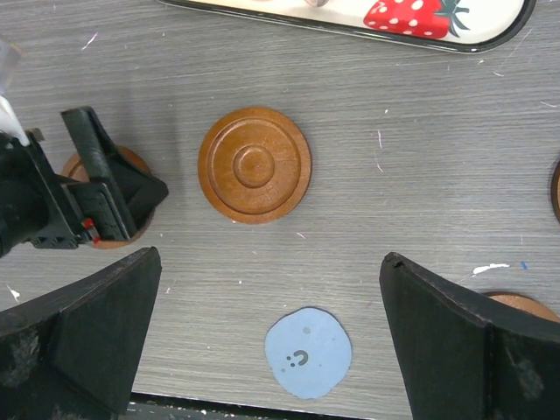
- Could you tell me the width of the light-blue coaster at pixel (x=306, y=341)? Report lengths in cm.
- about 8.5 centimeters
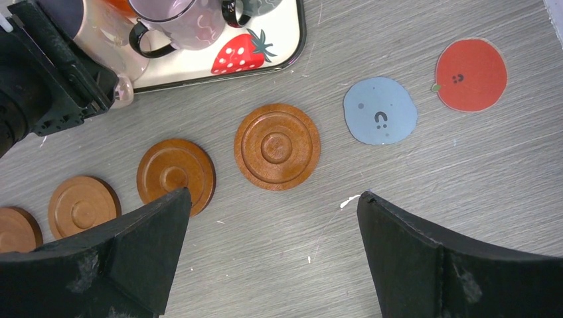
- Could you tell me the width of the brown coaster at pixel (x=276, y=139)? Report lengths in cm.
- about 10.8 centimeters
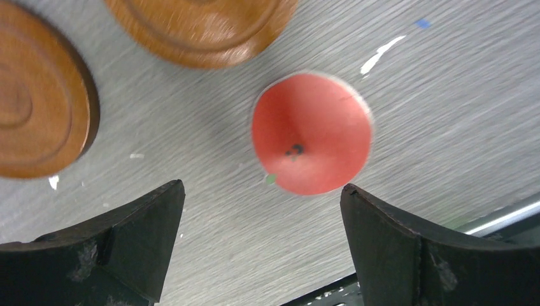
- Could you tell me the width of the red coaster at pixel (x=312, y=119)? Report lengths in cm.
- about 7.9 centimeters
